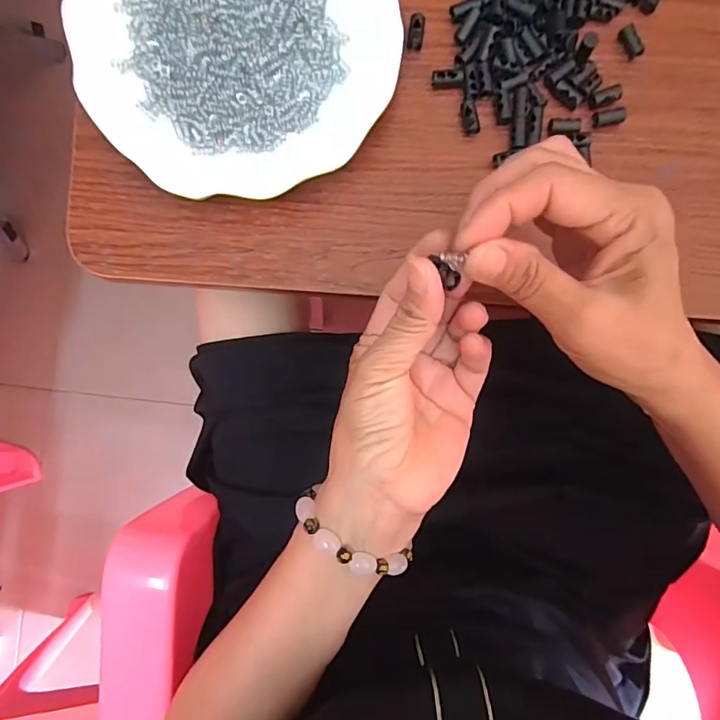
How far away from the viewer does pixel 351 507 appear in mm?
232

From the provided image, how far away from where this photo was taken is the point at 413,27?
0.320 metres

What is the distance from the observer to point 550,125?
1.034 feet

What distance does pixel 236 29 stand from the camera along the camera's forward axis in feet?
1.024

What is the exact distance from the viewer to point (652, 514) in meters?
0.386

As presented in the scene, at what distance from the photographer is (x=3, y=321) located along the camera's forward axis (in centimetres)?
81.7

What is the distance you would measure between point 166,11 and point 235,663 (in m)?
0.380

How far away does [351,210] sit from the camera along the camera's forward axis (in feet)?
1.040

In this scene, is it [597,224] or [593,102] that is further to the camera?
[593,102]

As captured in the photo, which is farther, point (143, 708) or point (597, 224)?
point (143, 708)

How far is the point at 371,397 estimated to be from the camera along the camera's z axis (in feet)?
0.742

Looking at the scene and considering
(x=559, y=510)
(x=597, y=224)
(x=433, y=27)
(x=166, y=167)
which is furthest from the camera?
(x=559, y=510)

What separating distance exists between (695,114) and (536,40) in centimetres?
11.1

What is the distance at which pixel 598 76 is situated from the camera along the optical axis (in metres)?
0.318

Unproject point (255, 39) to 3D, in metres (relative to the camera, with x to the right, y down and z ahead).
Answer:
(-0.062, -0.189, 0.312)

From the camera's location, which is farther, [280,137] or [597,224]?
[280,137]

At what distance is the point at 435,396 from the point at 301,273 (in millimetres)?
117

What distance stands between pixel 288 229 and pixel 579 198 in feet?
0.572

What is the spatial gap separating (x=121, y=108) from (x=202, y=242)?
0.274 feet

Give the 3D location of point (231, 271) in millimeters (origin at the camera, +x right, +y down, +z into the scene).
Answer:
(-79, -53, 313)

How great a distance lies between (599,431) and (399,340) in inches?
9.46

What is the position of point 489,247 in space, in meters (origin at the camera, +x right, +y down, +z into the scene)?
(0.055, -0.047, 0.211)

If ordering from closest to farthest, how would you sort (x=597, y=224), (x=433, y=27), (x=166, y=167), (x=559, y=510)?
(x=597, y=224), (x=166, y=167), (x=433, y=27), (x=559, y=510)
